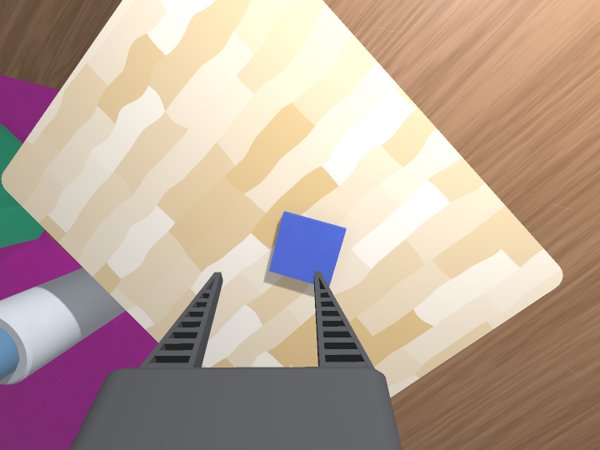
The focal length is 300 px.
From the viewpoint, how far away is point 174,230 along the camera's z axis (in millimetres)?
285

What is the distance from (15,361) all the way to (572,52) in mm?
568

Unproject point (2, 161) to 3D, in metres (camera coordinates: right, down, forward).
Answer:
(-1.148, -0.246, 1.154)

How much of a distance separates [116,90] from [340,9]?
203 mm

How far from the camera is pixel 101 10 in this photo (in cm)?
51.3

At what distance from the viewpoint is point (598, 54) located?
0.213 m

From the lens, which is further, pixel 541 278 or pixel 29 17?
pixel 29 17

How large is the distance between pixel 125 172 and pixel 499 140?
0.322 metres

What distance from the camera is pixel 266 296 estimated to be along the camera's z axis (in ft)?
0.935

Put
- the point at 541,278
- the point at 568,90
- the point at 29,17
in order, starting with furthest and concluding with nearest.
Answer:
the point at 29,17
the point at 541,278
the point at 568,90

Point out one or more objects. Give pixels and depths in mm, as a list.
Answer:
- tile (307, 247): 263 mm

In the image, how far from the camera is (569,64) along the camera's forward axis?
21.7 centimetres

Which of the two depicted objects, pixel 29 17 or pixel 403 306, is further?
pixel 29 17

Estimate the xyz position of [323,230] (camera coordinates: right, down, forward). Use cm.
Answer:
(2.0, 0.5, 25.8)

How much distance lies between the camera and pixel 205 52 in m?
0.249

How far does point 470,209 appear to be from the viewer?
245mm

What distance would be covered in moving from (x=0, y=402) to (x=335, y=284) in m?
2.340

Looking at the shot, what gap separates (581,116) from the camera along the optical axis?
222 millimetres
